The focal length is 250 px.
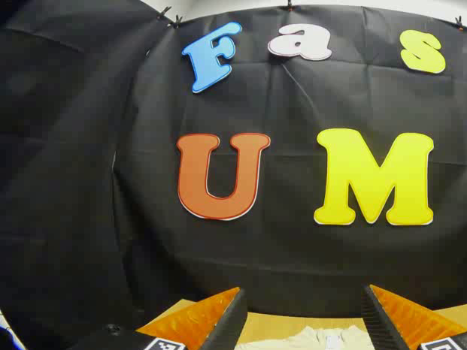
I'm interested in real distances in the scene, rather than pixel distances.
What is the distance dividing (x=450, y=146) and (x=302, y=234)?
0.56 m

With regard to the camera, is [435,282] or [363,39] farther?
[363,39]

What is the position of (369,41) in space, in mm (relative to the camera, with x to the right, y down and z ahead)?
(422, -560, 634)

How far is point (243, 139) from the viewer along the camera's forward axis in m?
0.71

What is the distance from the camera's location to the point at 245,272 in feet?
2.12

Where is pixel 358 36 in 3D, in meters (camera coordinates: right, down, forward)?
(0.392, -0.592, 0.648)

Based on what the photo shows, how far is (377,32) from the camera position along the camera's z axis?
2.065 feet

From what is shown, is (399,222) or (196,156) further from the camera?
(196,156)

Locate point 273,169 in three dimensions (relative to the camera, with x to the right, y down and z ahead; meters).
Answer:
(0.112, -0.016, 0.663)

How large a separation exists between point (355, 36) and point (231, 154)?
644 mm

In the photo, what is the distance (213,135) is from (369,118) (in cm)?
47.0

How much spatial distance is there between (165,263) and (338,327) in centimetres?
57.2

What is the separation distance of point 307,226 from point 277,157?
0.23m

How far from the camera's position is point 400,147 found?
556 millimetres

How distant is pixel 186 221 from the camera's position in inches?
28.41

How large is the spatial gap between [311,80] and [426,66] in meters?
0.43

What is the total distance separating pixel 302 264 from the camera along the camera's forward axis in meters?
0.60

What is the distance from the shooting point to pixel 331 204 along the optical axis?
59.7 centimetres

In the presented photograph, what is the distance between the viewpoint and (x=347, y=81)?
636 mm

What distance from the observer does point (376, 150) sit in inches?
22.96
